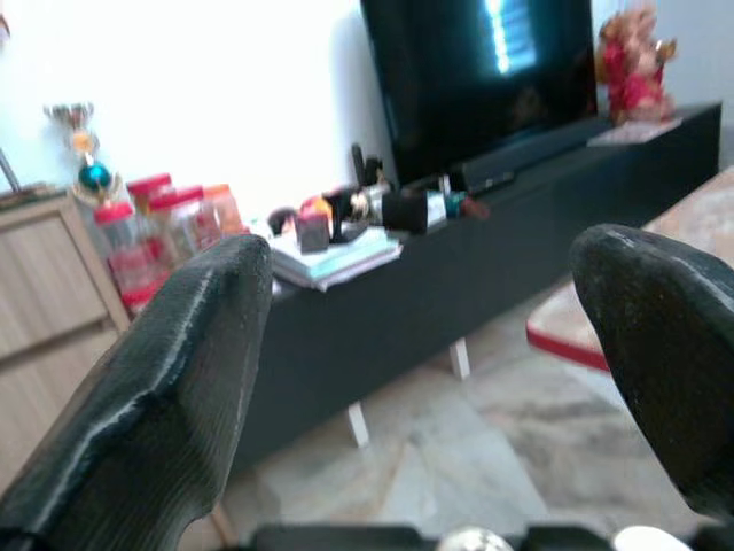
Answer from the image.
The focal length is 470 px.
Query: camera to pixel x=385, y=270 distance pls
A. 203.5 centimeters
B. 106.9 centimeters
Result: B.
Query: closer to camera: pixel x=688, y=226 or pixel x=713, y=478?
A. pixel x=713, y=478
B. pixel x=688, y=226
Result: A.
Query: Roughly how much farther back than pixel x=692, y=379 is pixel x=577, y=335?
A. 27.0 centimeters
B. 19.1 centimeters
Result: A.
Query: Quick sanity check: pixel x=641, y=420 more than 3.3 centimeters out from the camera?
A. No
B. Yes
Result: B.
